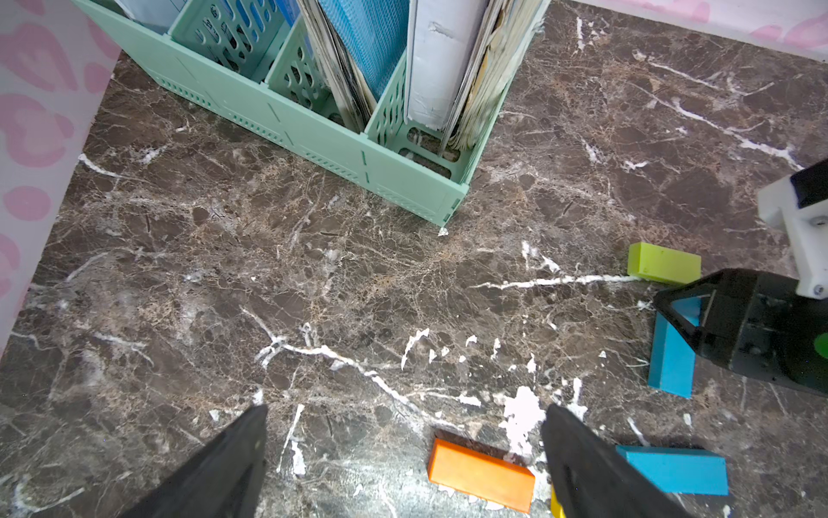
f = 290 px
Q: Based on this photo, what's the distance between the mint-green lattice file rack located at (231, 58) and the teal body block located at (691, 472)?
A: Roughly 54.3 cm.
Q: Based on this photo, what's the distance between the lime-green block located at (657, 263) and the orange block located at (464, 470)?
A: Roughly 25.5 cm.
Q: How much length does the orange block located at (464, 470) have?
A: I'd say 9.2 cm.
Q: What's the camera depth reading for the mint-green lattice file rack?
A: That's 27.3 cm.
